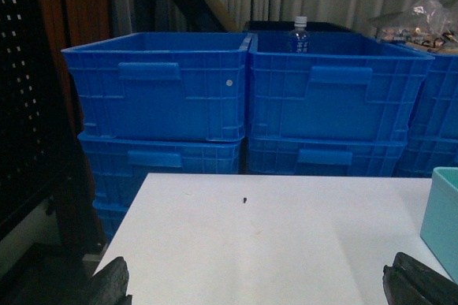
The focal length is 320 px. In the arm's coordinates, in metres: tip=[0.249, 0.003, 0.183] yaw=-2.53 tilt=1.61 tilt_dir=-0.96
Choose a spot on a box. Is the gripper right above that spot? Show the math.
Box: pixel (454, 221)
Going straight down, the gripper lands: below the picture
Offset right in the picture ≈ 0.239 m
Offset up in the picture ≈ 0.226 m
Picture right, in the arm's axes = (cos(yaw), sin(yaw)) = (cos(-2.53), sin(-2.53)) = (-0.819, -0.574)
Picture up, in the arm's axes = (-sin(yaw), cos(yaw)) = (0.574, -0.819)
Move = offset right × picture right + offset up × picture up = 0.239 × (-0.819, -0.574) + 0.226 × (0.574, -0.819) = (-0.066, -0.322) m
New position = tip + move = (0.249, 0.003) + (-0.066, -0.322) = (0.183, -0.319) m
Length of the move = √((-0.066)² + (-0.322)²) = 0.329 m
Lined up (within 0.02 m)? 0.329 ≥ 0.02, so no
